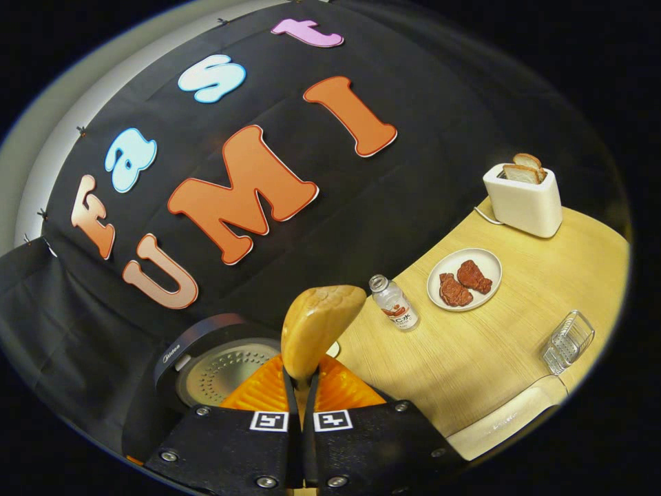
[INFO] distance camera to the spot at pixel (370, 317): 63.6 centimeters
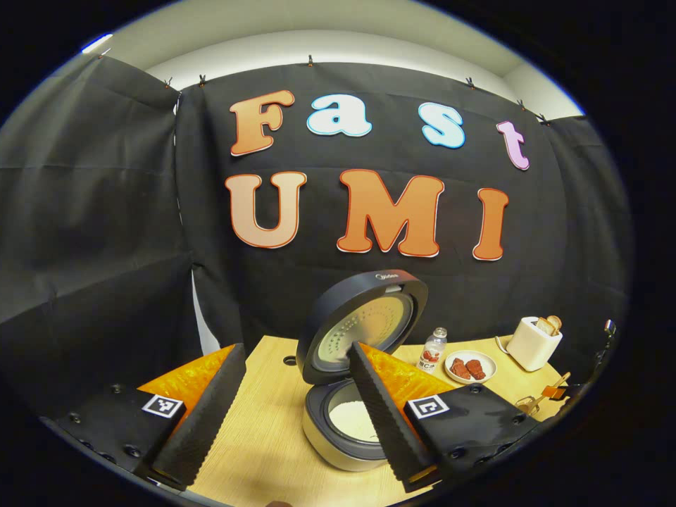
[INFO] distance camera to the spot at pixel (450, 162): 67.5 centimeters
